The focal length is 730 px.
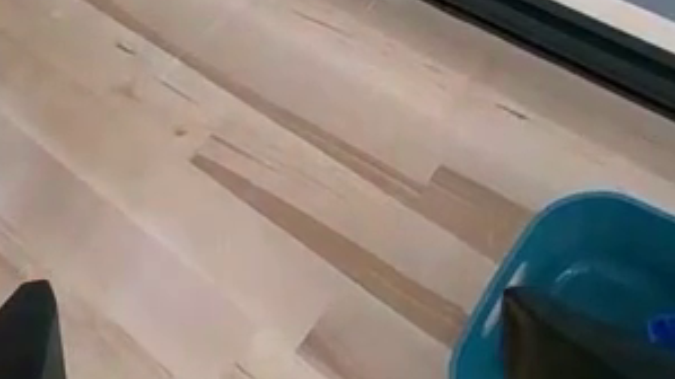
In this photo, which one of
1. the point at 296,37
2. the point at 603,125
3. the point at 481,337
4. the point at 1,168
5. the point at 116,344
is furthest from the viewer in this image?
the point at 1,168

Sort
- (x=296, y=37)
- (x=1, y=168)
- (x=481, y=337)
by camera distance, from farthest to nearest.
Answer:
(x=1, y=168)
(x=296, y=37)
(x=481, y=337)

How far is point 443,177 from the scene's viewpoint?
35.5cm

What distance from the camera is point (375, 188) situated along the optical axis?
0.362 meters

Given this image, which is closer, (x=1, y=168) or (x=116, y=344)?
(x=116, y=344)

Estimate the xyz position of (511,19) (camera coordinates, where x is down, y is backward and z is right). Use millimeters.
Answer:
(-84, -365, 85)

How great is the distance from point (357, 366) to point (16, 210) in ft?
0.729

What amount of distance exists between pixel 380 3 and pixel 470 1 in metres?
0.049

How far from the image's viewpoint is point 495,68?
0.365 metres

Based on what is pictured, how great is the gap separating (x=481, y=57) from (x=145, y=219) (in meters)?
0.195

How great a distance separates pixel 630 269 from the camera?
1.017ft

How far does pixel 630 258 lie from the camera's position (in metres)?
0.305

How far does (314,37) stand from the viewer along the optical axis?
400 millimetres

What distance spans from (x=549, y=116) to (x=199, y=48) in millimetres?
197

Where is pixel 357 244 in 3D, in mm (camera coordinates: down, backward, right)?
(27, -355, 9)

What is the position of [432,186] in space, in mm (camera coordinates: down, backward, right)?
(-2, -355, 45)

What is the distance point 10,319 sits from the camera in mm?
88

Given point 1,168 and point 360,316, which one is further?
point 1,168

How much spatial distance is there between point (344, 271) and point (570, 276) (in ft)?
0.334

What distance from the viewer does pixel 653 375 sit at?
8.1 centimetres

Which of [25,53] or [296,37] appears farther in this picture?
[25,53]

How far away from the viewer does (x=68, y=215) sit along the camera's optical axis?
1.335 feet

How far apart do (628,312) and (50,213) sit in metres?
0.303
